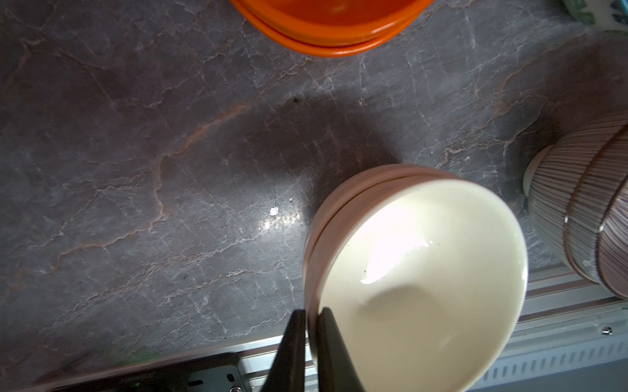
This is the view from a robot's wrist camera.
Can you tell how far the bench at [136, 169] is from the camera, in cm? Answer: roughly 16.2 cm
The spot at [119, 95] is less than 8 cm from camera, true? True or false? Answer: false
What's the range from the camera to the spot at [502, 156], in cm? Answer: roughly 17.7 cm
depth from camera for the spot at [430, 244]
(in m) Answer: roughly 0.142 m
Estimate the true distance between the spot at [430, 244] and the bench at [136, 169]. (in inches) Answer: roughly 8.3 in
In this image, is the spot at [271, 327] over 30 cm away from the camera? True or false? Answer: false
